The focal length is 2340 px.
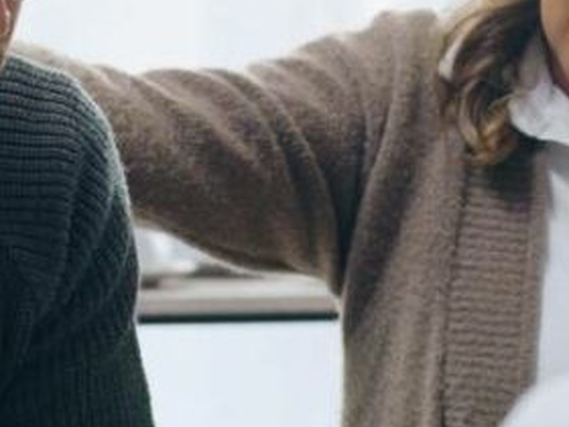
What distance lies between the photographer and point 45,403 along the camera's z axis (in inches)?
69.1

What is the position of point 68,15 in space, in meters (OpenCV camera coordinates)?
(-0.23, -0.21, 2.44)

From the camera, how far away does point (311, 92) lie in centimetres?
197

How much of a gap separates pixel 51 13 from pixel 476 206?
2.25 feet

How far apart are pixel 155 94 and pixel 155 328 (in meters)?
0.60

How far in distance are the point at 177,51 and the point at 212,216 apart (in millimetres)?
570

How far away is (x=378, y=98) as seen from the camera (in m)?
1.97

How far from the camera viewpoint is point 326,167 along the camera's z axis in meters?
1.96

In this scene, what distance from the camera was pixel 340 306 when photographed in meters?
2.00

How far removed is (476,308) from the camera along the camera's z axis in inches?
74.5

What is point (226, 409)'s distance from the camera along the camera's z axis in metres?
2.51

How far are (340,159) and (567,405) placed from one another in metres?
1.01

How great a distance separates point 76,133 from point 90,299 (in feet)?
0.42

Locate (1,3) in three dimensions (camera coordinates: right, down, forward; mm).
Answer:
(-202, -150, 1659)

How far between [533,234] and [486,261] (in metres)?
0.04

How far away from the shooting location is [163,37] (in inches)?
97.1

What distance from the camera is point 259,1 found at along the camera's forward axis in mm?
2469

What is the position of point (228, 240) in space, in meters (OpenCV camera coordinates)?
(-0.05, 0.02, 1.95)
